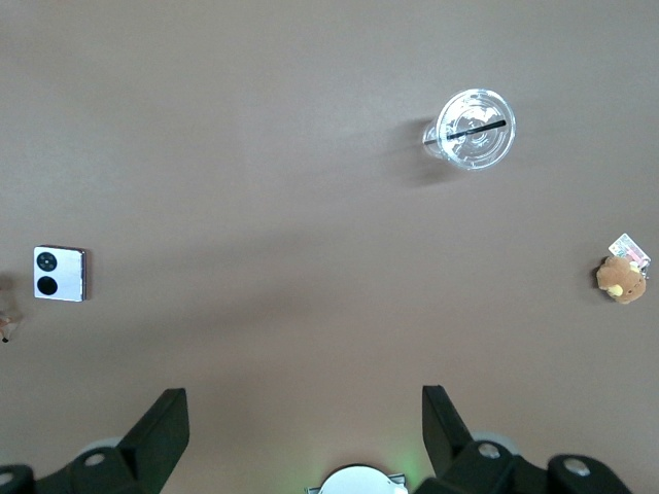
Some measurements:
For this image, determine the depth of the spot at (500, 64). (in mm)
598
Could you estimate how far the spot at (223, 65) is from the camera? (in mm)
589
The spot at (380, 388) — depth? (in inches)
27.4
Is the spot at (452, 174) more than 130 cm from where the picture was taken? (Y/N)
N.
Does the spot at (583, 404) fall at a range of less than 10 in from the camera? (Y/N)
N.
